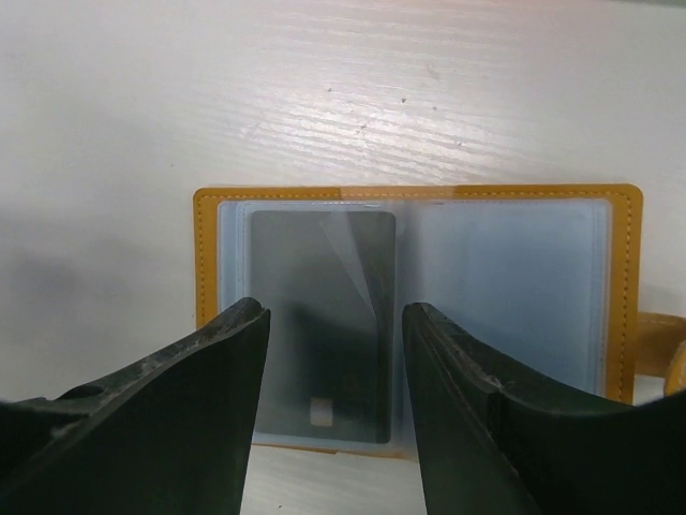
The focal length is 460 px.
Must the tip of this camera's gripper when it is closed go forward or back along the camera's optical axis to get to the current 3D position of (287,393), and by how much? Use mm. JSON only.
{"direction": "forward", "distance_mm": 29}

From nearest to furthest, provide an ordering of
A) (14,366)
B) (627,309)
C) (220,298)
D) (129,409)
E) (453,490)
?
(129,409), (453,490), (627,309), (220,298), (14,366)

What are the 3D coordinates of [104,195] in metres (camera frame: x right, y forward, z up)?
(-0.103, 0.198, 0.027)

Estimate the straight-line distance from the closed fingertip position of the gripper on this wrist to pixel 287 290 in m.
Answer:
0.032

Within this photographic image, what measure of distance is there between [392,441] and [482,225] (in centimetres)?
8.7

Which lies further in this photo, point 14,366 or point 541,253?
point 14,366

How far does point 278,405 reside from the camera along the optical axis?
0.590ft

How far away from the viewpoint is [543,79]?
0.529 feet

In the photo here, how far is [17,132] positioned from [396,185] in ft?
0.561

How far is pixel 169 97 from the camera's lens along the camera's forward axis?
0.189 m

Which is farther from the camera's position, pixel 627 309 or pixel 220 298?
pixel 220 298

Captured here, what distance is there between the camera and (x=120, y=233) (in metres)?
0.198

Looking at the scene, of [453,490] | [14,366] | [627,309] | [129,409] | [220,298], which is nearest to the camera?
[129,409]

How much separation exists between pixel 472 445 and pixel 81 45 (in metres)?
0.216

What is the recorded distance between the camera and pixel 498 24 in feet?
0.534

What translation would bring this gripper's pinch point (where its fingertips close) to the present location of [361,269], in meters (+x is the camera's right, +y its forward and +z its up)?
(0.010, 0.020, 0.013)

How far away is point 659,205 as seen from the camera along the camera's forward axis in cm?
15.7

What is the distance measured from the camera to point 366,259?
0.552ft

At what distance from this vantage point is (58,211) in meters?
0.203

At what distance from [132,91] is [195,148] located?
0.038 metres

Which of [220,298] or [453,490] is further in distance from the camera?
[220,298]

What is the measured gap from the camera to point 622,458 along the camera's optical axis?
0.043 metres

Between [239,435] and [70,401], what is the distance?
56 mm

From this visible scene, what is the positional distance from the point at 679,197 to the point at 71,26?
0.247 m

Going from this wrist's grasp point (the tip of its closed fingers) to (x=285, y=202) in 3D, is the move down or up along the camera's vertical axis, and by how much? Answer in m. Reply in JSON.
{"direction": "up", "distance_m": 0.039}

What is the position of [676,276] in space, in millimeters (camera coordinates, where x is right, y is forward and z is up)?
(114, 157, -6)

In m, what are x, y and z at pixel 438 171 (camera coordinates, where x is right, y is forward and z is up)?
(0.035, 0.171, 0.032)
